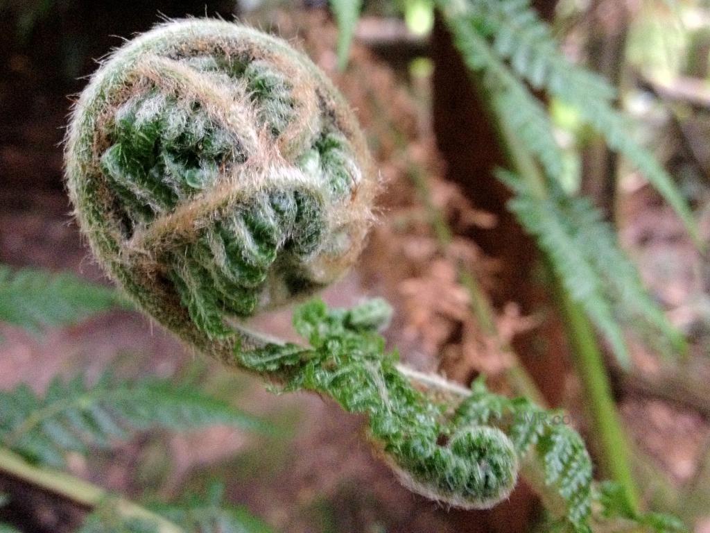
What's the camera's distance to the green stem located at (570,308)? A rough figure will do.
41 centimetres

